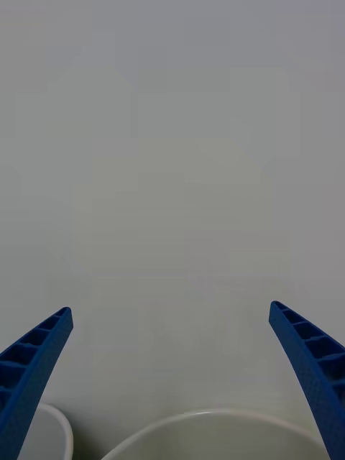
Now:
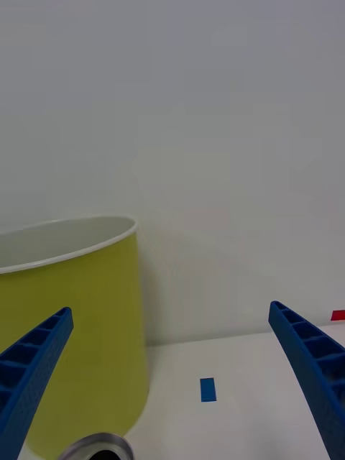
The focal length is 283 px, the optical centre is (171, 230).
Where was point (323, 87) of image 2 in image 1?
out of view
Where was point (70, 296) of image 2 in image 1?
out of view
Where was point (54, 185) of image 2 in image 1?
[195, 362]
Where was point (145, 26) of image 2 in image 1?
out of view
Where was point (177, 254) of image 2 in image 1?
out of view
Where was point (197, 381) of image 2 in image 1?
out of view
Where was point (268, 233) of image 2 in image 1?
out of view
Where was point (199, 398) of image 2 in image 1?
out of view
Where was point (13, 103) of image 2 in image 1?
[137, 240]
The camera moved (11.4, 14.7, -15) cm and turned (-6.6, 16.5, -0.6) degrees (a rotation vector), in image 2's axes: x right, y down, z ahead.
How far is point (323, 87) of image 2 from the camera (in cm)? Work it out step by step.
Same point in image 1: out of view, so can't triangulate
Depth ≈ 36.6 cm
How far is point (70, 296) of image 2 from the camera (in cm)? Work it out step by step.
Same point in image 1: out of view, so can't triangulate
Depth ≈ 24.3 cm
